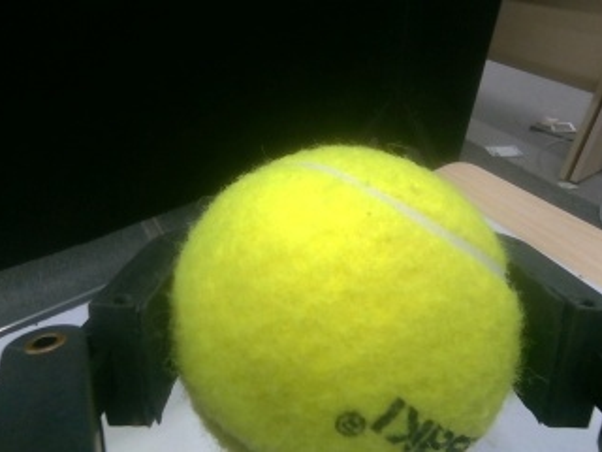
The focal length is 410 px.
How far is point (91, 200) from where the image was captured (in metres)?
1.09

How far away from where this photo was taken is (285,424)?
63 mm

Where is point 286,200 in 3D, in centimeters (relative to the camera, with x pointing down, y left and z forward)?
(-0.4, 0.2, 6.4)

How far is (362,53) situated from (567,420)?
1.29 metres

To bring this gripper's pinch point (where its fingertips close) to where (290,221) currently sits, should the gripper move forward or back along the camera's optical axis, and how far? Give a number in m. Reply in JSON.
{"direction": "back", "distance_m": 0.050}

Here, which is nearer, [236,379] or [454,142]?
[236,379]

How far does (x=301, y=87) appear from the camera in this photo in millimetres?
1204

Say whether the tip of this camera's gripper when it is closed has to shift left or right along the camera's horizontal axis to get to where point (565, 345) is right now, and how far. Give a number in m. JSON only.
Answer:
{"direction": "right", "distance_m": 0.037}

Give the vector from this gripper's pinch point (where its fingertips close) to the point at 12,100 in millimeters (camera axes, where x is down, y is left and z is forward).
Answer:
(-277, 632, 757)

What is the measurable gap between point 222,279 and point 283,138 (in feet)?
4.11

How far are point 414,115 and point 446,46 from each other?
23.8 cm

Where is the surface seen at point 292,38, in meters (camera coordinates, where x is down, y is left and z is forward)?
(-0.505, 0.023, 1.101)

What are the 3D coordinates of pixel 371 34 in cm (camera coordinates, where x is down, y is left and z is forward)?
(-56.3, -20.8, 120.5)

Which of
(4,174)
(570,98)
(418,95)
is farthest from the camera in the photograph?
(570,98)

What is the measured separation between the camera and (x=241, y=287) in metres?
0.06

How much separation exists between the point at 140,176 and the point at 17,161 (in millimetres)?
282

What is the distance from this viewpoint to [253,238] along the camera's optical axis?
63mm

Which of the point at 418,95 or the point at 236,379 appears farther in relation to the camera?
the point at 418,95

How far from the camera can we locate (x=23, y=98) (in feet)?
2.88

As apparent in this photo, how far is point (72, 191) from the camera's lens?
105.1 cm

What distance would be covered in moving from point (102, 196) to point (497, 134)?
1.67 metres

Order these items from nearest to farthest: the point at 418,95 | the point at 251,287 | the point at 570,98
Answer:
the point at 251,287, the point at 418,95, the point at 570,98

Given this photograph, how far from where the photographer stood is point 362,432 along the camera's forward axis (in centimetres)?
6.2

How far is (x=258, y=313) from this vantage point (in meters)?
0.06

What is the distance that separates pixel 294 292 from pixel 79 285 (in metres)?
1.38

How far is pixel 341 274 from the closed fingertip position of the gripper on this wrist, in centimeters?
5.3

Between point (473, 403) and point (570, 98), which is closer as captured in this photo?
point (473, 403)
